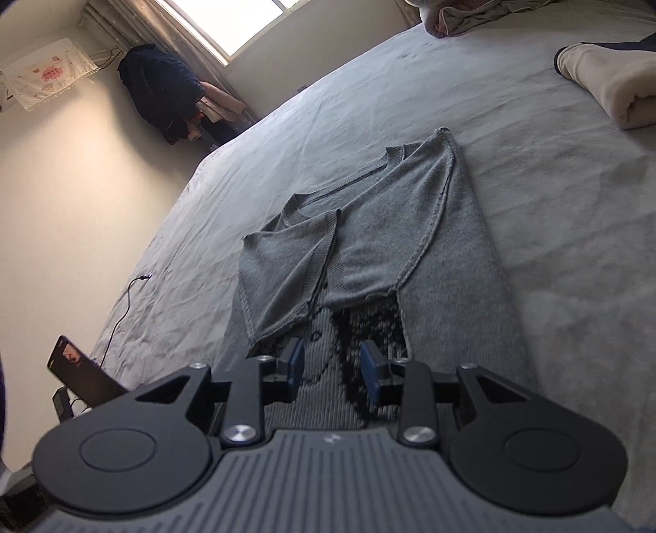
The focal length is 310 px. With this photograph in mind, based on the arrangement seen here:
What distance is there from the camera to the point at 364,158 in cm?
42.1

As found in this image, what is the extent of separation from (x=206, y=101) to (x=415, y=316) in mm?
2469

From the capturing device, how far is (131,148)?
1792mm

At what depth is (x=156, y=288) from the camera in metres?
0.715

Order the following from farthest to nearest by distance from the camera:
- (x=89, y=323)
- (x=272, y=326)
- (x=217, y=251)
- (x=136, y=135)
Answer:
(x=136, y=135), (x=89, y=323), (x=217, y=251), (x=272, y=326)

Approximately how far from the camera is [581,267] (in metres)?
0.149

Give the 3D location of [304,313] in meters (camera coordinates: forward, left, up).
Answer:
(0.276, 0.024, -0.037)

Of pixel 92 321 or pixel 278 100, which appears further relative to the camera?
pixel 278 100

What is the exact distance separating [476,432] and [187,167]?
2631 mm

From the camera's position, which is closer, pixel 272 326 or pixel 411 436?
pixel 411 436

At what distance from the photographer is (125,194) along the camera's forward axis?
1690 mm

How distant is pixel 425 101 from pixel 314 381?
444 millimetres

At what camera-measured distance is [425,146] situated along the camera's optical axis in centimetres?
31.3

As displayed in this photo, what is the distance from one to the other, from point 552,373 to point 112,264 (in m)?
1.990

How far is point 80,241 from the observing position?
1342mm

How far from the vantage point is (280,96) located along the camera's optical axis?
213.7 centimetres

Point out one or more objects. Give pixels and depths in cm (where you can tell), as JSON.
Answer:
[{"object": "sweater", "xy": [369, 229], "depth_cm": 30.1}, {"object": "cable", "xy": [128, 305]}]

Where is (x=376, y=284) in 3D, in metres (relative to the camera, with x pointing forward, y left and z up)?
(0.244, -0.037, -0.009)
